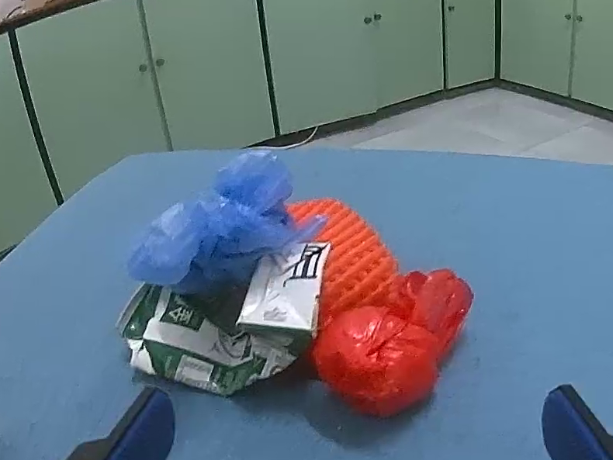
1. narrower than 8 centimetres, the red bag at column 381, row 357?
Yes.
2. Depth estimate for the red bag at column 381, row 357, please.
The camera is 7.8 inches from the red bag at column 381, row 357.
